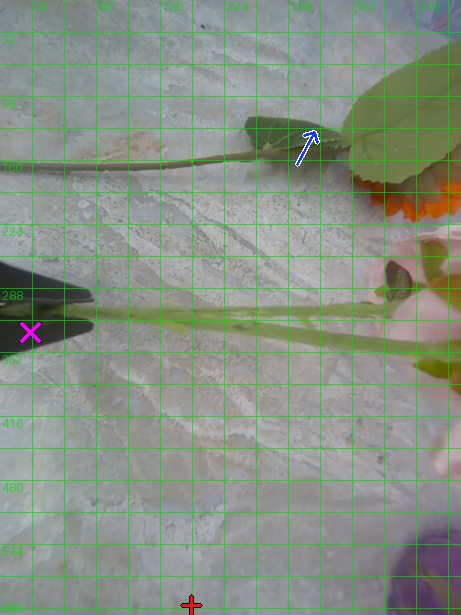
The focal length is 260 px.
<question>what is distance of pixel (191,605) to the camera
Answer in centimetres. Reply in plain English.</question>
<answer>It's roughly 14.1 cm from the lens.</answer>
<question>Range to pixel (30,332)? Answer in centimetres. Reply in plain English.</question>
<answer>Around 6.4 cm.</answer>
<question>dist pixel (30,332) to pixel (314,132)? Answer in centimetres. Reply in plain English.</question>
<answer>Approximately 21.1 cm.</answer>
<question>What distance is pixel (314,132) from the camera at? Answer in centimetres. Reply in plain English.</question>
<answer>That's 18.9 cm.</answer>
